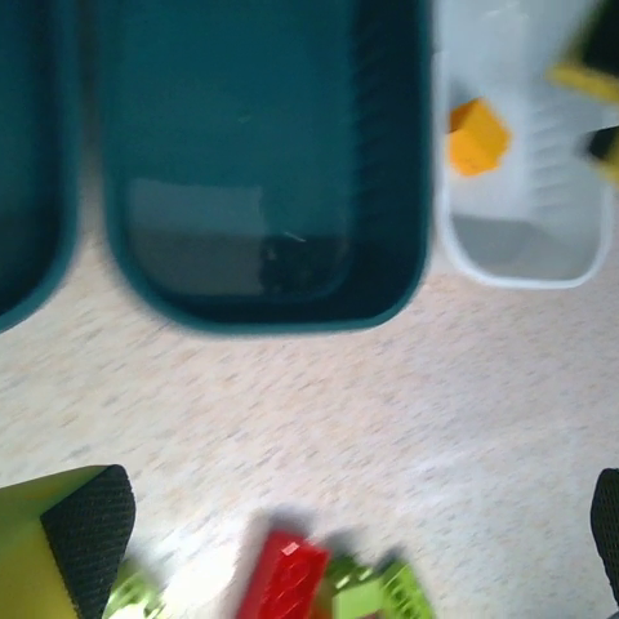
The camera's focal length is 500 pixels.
Could you tell me how far to the left or right the teal tray located at (x=9, y=58) is from the fingers?
0.162 meters left
The red lego located at (x=286, y=577) — how much sideways and how much up or down to line up?
0.041 meters left, 0.187 meters down
How far off is the green lego located at (x=350, y=589) from the hand's fingertips?
about 0.235 meters
How far ahead along the tool axis is the red lego located at (x=286, y=577) from the TCP?
about 0.112 meters
What's the along-axis gap between the gripper tips and the teal tray located at (x=9, y=58)?
about 0.183 meters
How far up or down in the gripper frame must the TCP shift to be aligned with the teal tray located at (x=9, y=58)?
0.072 meters up
